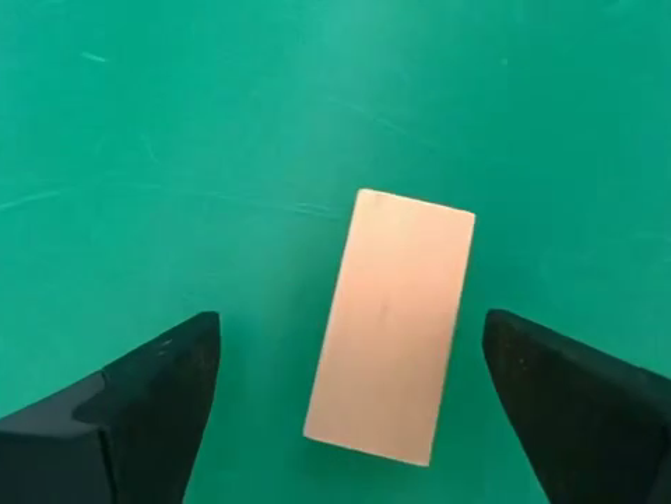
In the real world, the longest dimension of the tan wooden bar is about 5.8 centimeters.
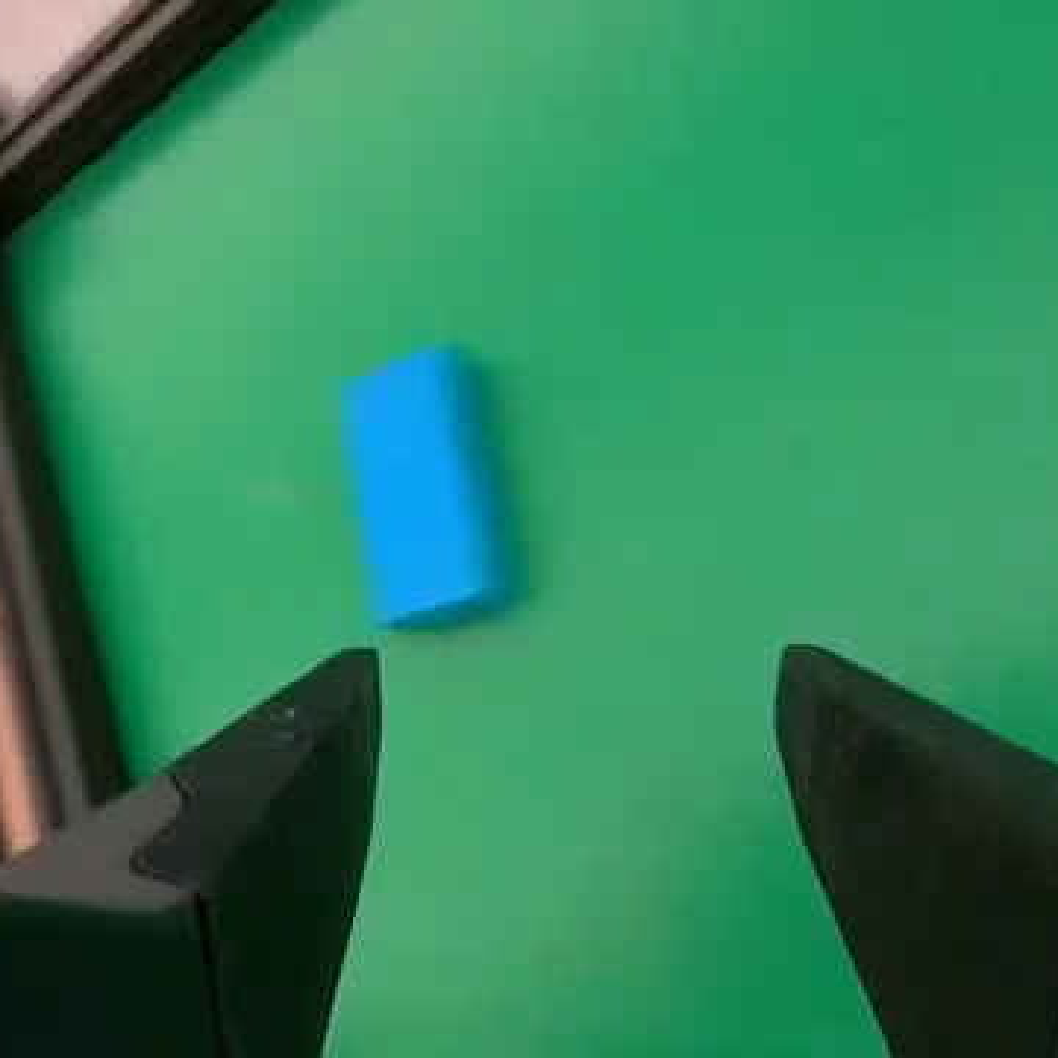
In the real world, the longest dimension of the blue block is about 6.3 centimeters.
